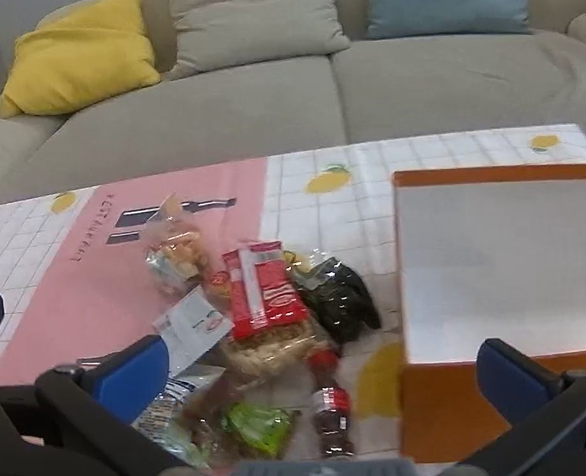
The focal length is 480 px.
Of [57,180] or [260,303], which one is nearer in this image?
[260,303]

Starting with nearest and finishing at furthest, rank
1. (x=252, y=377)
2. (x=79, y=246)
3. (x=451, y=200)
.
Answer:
(x=252, y=377), (x=451, y=200), (x=79, y=246)

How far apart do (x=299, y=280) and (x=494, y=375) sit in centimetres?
33.2

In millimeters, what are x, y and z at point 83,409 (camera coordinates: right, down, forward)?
(-36, 29, 72)

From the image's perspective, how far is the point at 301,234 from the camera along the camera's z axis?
0.564m

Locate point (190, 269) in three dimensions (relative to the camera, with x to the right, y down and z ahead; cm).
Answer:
(-10.7, 3.2, 49.0)

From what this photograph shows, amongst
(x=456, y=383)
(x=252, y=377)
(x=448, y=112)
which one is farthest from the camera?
(x=448, y=112)

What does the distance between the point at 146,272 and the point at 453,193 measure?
0.359m

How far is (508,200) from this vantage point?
0.409 metres

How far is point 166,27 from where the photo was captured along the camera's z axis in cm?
124.8

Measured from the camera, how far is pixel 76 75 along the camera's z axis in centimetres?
110.8

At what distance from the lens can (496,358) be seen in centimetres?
11.9

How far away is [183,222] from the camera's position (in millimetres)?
516

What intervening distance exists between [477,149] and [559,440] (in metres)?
0.664

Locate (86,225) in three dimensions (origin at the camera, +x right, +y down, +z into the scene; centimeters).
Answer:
(-31.0, -1.8, 67.3)

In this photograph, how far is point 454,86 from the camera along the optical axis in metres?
0.840

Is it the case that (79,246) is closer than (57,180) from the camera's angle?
Yes

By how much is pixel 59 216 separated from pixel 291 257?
0.445m

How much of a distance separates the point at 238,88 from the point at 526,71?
0.608 meters

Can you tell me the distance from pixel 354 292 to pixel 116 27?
1.151 metres

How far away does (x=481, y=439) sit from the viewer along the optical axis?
0.283 meters

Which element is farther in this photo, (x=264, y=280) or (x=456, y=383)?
(x=264, y=280)

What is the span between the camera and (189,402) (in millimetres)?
344
